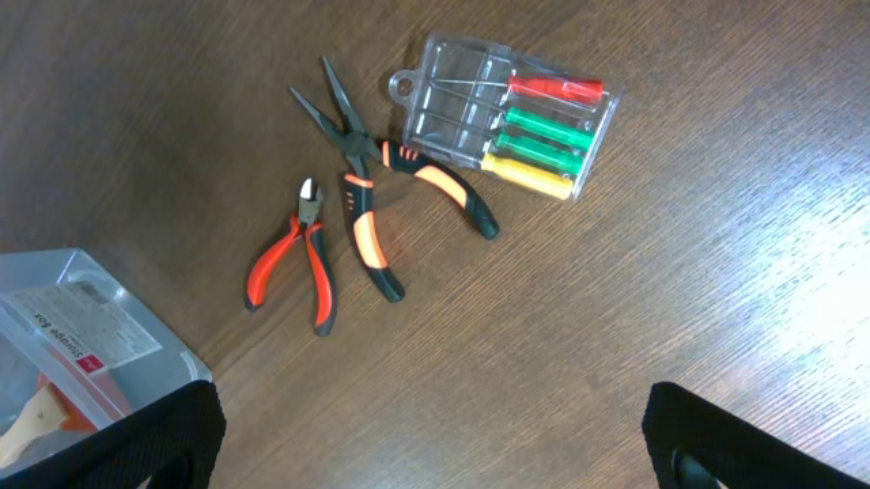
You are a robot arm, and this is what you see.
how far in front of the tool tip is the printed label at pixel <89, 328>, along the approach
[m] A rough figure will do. 0.18 meters
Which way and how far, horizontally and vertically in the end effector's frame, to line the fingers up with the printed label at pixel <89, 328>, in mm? left by 242 millimeters / down by 111 millimeters
